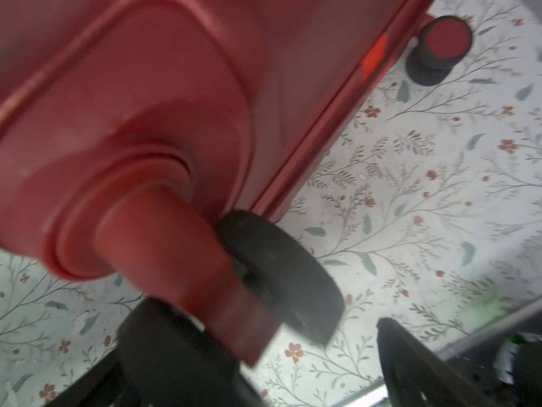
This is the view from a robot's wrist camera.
[request] distance camera the suitcase at pixel 124,88
Tell me briefly.
[reply] Its depth is about 4.9 cm.
[request] Find the depth of the spot at pixel 472,245. Tell me briefly.
[reply] Around 24.9 cm.
[request] Report the point-to-point distance between the spot at pixel 451,33 and the suitcase at pixel 124,88. Tell me briefly.
[reply] ~35.8 cm
[request] Estimate depth: the spot at pixel 519,147. Tell me briefly.
[reply] Its depth is about 26.1 cm.
[request] How far from the camera would you say the spot at pixel 527,253 is? Tell me briefly.
[reply] 24.1 cm or so.
[request] Where along the depth axis is the spot at pixel 451,33, counting from the camera? Tell me briefly.
[reply] Its depth is about 25.8 cm.
[request] Estimate how far the spot at pixel 521,220 lies from the spot at pixel 527,253 in the physical scene. Tell me briefly.
[reply] Close to 3.4 cm.
[request] In this photo, does the spot at pixel 521,220 lie less than 20 cm from the point the shot was taken from? Answer yes or no.
[reply] no
